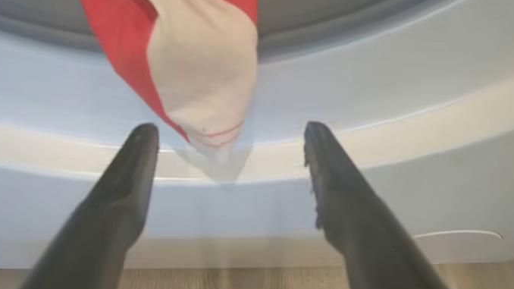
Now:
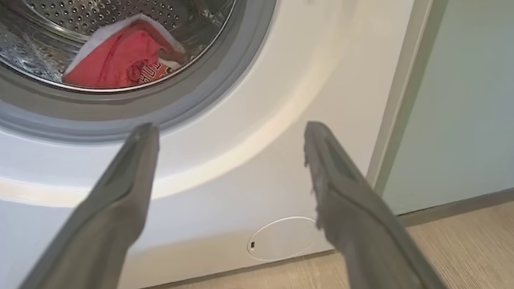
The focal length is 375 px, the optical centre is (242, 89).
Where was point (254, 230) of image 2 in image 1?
hidden
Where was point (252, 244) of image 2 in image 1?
hidden
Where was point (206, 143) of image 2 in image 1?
[357, 103]
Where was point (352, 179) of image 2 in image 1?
on the gripper
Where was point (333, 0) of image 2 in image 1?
out of view
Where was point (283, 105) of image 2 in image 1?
out of view
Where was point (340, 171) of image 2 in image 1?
on the gripper
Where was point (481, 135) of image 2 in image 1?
out of view
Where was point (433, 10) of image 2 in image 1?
out of view
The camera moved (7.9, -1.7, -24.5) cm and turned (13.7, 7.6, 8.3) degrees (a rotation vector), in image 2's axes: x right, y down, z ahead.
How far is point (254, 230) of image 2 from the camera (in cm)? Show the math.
Match in image 1: hidden, so can't triangulate
Depth ≈ 52.9 cm
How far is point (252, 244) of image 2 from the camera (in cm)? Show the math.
Match in image 1: hidden, so can't triangulate
Depth ≈ 55.1 cm
